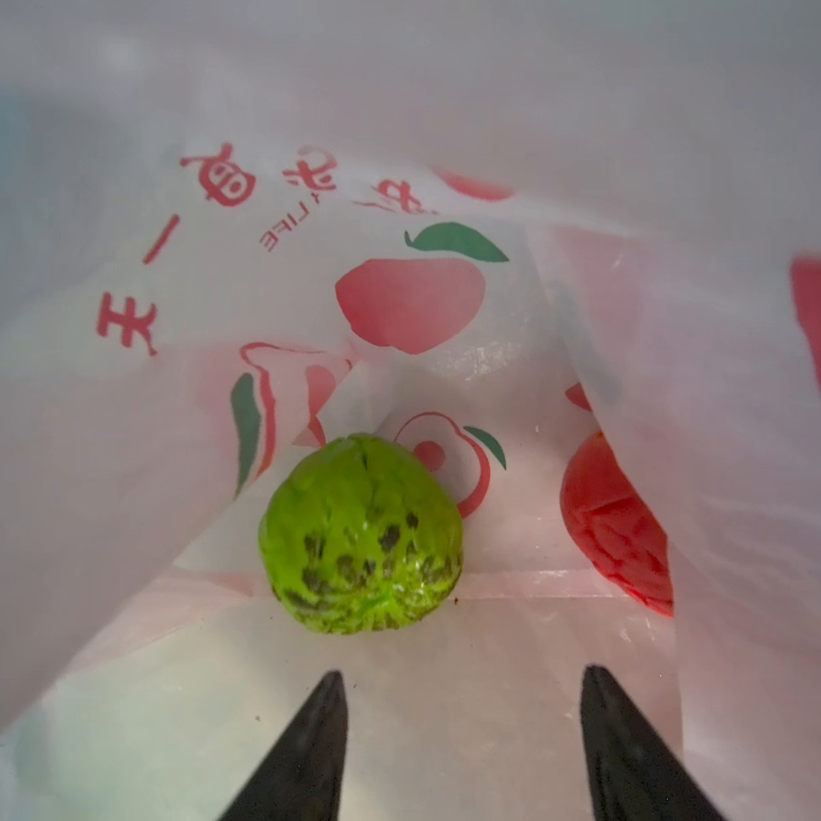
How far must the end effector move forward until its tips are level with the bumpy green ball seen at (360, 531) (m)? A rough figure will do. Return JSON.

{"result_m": 0.06}

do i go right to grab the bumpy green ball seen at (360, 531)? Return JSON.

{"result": false}

